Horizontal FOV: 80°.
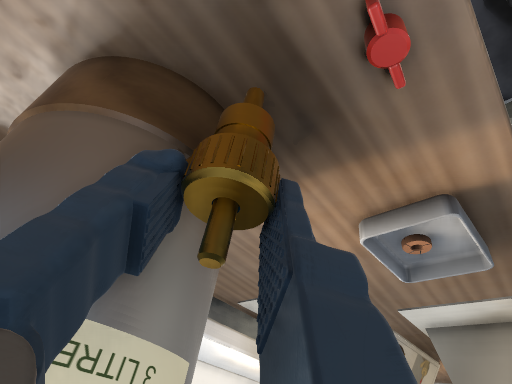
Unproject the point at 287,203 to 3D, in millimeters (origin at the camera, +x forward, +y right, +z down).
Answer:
(113, 12, 4)

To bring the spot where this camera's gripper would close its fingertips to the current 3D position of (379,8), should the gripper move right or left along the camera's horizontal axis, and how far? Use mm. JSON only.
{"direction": "right", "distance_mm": 55}

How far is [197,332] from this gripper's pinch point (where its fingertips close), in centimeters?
8.7

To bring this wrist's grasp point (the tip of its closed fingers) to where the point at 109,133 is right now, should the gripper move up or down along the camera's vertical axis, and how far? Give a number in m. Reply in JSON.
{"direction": "up", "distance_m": 0.040}

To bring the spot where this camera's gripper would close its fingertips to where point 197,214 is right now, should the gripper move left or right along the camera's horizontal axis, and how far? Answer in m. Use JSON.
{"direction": "left", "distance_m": 0.030}

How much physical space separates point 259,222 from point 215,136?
3.9 cm

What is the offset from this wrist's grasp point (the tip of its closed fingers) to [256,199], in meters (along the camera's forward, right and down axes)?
(-0.029, -0.005, -0.004)

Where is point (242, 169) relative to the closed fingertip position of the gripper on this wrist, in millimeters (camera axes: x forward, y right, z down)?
(-35, -10, -15)

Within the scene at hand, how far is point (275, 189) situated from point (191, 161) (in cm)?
3.5

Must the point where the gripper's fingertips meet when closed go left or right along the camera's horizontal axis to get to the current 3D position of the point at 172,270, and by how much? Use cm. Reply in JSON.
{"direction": "left", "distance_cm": 4.8}

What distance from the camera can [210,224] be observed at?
111mm

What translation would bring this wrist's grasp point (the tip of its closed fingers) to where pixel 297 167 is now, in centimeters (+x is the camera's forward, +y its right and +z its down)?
(12.7, 3.1, -2.9)

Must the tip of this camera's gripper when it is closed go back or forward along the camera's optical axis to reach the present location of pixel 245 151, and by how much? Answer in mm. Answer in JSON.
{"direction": "back", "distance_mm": 29}

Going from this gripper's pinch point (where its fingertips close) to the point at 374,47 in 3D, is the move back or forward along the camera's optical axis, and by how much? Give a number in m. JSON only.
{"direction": "forward", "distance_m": 0.020}

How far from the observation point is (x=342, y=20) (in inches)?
6.94

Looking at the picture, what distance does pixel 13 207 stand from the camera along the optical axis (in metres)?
0.135

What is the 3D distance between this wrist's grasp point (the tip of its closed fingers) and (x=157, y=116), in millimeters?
95

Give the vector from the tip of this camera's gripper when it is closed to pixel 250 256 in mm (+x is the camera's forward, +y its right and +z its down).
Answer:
(269, -13, 79)

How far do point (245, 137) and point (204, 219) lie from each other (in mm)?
39

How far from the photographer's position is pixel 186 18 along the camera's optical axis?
18.8 centimetres
